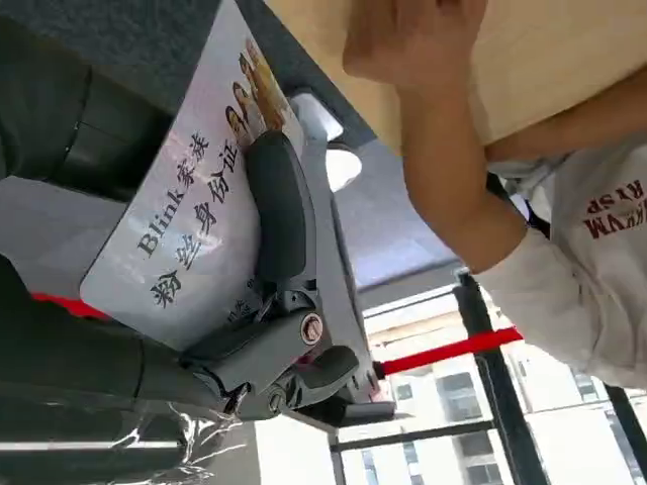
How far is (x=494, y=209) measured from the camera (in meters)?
0.567

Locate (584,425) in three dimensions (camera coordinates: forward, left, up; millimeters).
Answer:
(2604, -1477, -1045)

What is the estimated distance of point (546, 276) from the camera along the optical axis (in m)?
0.591

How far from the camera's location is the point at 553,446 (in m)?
2.648

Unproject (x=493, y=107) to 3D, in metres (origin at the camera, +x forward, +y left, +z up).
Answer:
(0.562, -0.209, 0.167)

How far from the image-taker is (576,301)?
602mm

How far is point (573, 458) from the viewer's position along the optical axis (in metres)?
2.588

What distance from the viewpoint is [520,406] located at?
2.752 meters

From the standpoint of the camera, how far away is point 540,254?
588 mm

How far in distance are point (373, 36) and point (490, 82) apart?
203 millimetres

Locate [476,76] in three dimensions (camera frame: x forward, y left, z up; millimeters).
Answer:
(500, -168, 184)

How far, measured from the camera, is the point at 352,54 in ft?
1.293

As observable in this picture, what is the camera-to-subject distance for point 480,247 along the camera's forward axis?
57.8 centimetres

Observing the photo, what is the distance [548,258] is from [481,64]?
268 millimetres
